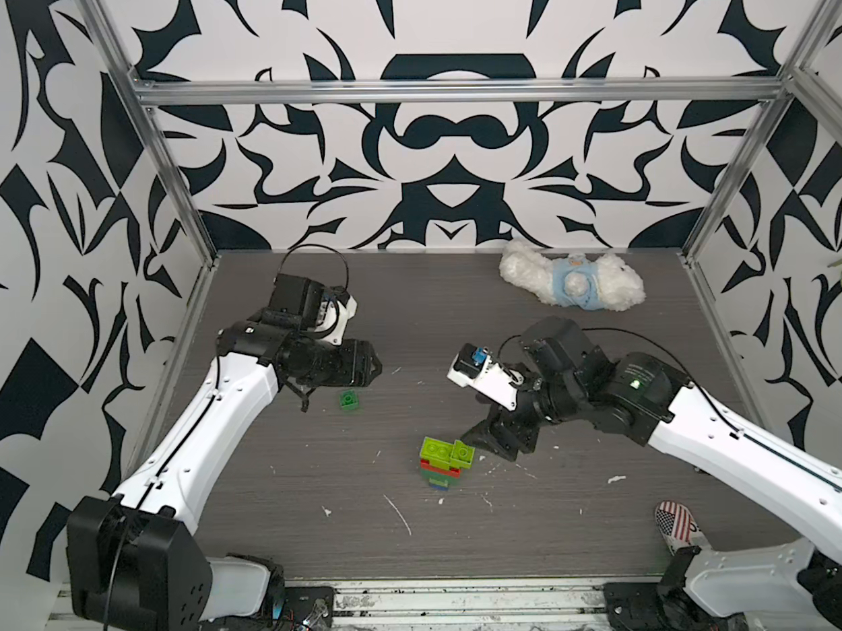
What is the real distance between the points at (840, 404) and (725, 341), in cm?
35.8
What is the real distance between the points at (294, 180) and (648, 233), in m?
0.85
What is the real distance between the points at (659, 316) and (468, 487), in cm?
58.3
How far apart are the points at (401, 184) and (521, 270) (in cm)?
33.1
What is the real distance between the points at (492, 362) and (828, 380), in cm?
64.6
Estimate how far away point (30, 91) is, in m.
0.72
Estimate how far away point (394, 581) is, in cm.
78.7
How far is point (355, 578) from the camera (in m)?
0.79
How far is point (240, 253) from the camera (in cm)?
125.0
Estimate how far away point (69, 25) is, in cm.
80.3
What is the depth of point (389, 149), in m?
1.06
